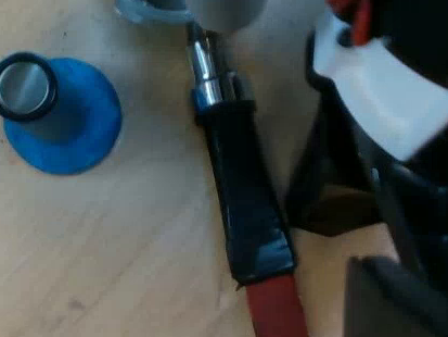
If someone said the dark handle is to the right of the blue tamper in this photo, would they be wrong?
no
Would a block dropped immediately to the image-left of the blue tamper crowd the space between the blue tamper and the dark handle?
no
